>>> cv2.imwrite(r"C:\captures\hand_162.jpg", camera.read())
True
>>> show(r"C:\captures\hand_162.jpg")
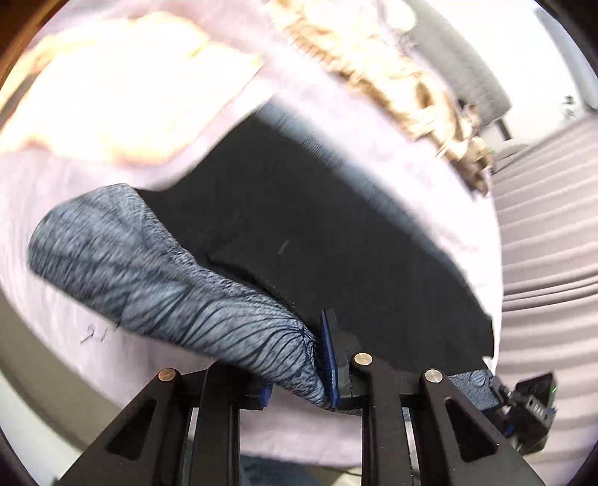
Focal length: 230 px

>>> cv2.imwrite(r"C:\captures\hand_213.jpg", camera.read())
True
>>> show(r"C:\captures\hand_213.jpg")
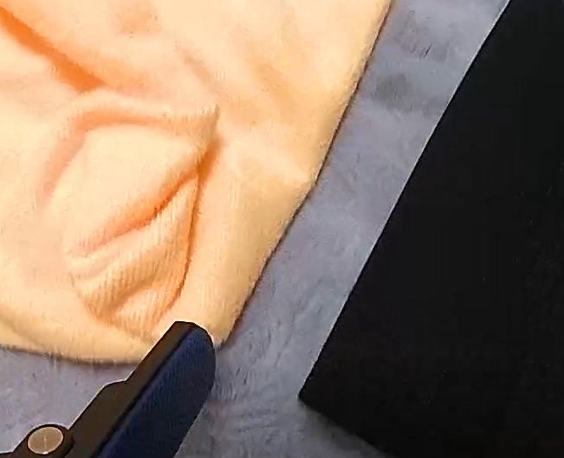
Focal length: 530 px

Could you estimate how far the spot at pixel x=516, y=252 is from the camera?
4.4 inches
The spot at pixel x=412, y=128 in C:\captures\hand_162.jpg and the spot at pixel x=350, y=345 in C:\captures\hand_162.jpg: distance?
21.9 inches
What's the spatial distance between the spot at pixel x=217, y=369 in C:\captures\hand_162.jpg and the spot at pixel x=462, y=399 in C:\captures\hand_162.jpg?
3.4 inches
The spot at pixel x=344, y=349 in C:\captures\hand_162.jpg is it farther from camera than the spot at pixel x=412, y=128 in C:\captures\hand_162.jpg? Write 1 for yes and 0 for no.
0
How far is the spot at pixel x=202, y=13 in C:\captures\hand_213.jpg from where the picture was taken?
5.1 inches
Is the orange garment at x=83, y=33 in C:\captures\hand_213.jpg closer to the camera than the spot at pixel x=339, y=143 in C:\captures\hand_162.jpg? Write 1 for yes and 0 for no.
1
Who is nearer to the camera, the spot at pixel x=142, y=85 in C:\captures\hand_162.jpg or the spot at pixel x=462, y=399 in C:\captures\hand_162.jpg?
The spot at pixel x=462, y=399 in C:\captures\hand_162.jpg
